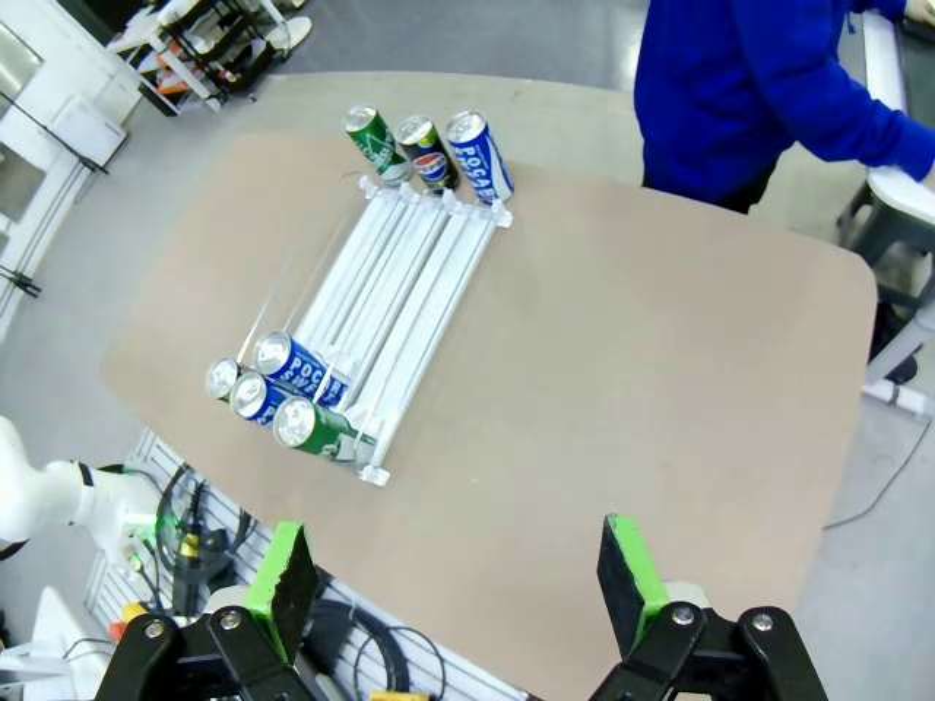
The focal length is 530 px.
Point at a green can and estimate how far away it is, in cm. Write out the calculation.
Location: (307, 427)
Opposite edges: (315, 453), (332, 412)
Size in pixels = √((332 − 315)² + (453 − 412)²) = 44 px
True size ≈ 4.5 cm
Depth = focal length × true size ÷ size in pixels = 530 × 4.5 ÷ 44 = 54.2 cm
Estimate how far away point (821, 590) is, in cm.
111.2
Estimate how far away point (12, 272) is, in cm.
279.6
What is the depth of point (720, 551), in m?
0.467
